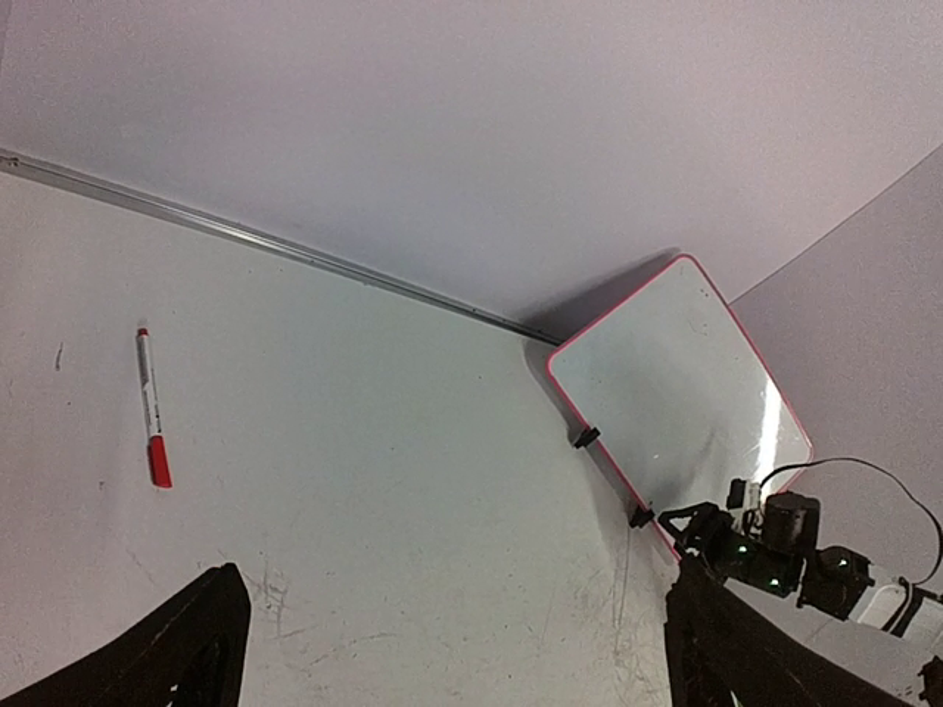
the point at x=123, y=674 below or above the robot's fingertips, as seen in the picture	Below
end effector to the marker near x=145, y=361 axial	26.3 cm
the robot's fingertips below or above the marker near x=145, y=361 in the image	Below
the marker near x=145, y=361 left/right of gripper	Left
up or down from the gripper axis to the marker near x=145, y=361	Down
